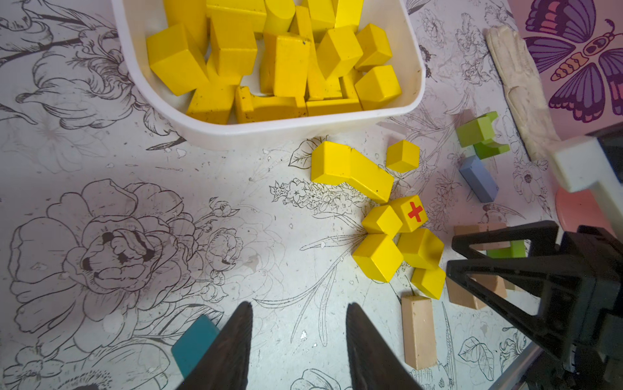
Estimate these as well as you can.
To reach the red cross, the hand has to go right.
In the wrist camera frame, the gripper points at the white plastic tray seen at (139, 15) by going up.
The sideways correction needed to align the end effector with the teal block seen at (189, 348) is 0.08 metres left.
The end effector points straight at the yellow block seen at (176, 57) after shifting 0.09 metres left and 0.10 metres up.
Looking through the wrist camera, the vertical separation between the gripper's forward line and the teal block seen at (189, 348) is 0.07 metres down.
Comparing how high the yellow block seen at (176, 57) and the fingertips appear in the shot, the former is higher.
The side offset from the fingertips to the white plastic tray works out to 0.11 metres left.
